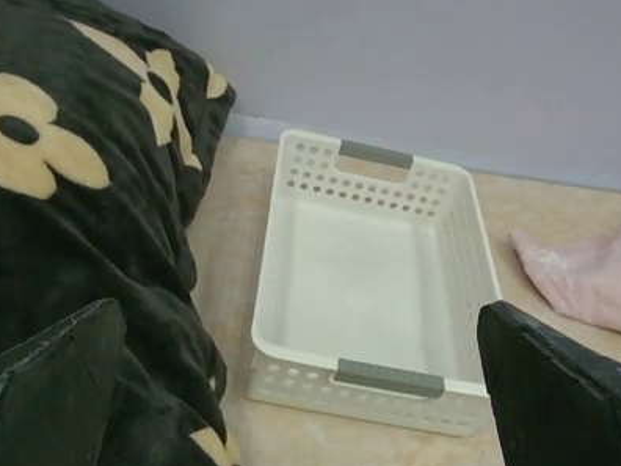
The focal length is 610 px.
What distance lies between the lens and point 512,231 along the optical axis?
0.707 metres

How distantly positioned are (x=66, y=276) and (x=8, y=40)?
0.206 meters

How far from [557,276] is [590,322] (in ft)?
0.192

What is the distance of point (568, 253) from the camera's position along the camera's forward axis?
27.70 inches

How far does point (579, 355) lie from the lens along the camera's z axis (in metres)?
0.108

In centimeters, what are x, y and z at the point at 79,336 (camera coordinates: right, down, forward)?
(-4.6, 2.1, 12.1)

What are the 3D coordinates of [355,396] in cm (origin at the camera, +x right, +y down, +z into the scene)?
(3.4, 12.4, 46.6)

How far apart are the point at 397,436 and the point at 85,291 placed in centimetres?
29.5

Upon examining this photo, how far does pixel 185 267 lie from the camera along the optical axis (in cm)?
50.3

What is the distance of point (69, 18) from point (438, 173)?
390 millimetres

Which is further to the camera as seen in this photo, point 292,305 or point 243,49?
point 243,49

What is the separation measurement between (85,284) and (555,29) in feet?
2.117

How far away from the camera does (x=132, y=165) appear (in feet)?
1.359

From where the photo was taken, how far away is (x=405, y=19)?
713 millimetres

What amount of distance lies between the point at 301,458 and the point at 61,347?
0.386 m

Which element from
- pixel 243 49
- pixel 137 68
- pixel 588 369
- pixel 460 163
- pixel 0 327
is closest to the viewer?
pixel 588 369

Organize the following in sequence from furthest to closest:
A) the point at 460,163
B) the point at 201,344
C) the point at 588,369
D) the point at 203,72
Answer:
the point at 460,163 > the point at 203,72 > the point at 201,344 > the point at 588,369

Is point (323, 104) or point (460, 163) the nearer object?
point (323, 104)

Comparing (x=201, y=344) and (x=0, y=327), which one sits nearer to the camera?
(x=0, y=327)

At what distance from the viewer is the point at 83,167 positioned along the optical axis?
0.368 m

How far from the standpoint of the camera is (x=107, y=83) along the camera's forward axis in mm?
448

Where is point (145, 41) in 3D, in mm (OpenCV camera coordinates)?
(-154, -178, 568)

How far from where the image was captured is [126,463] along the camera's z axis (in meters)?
0.282
